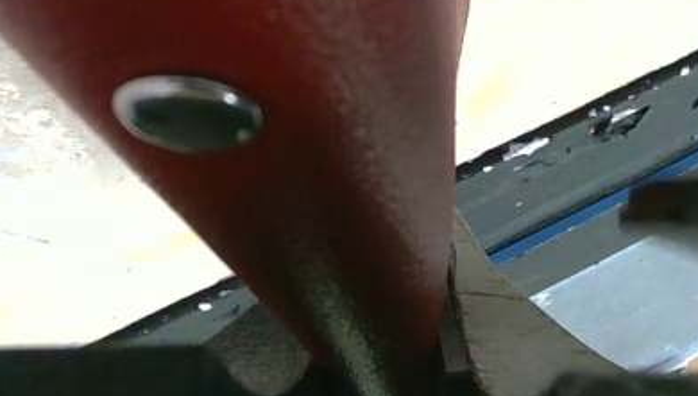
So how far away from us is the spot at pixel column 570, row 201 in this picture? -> The camera is separated from the spot at pixel column 570, row 201 by 0.26 meters.
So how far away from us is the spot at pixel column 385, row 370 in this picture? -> The camera is separated from the spot at pixel column 385, row 370 by 0.08 meters.
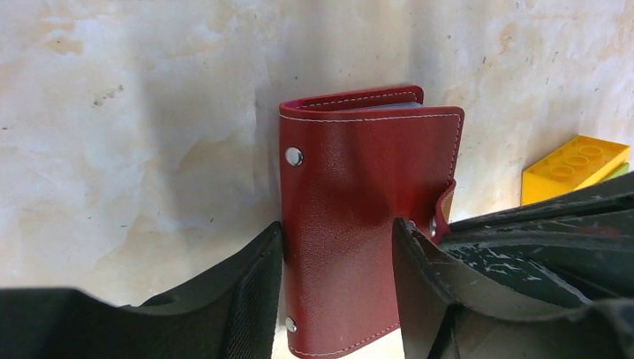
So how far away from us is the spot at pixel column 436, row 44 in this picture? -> The camera is separated from the spot at pixel column 436, row 44 by 0.16 meters.
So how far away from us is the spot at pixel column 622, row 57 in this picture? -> The camera is separated from the spot at pixel column 622, row 57 by 0.25 meters.
